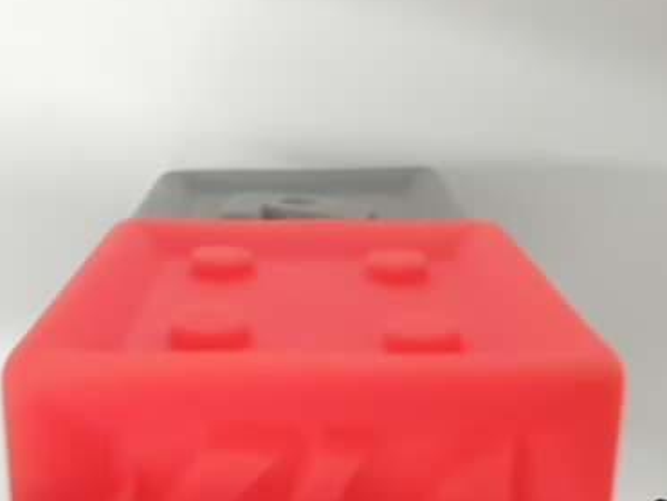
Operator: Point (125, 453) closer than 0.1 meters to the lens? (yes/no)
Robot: Yes.
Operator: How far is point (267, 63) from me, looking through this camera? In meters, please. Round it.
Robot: From the lens, point (267, 63) is about 0.18 meters away.
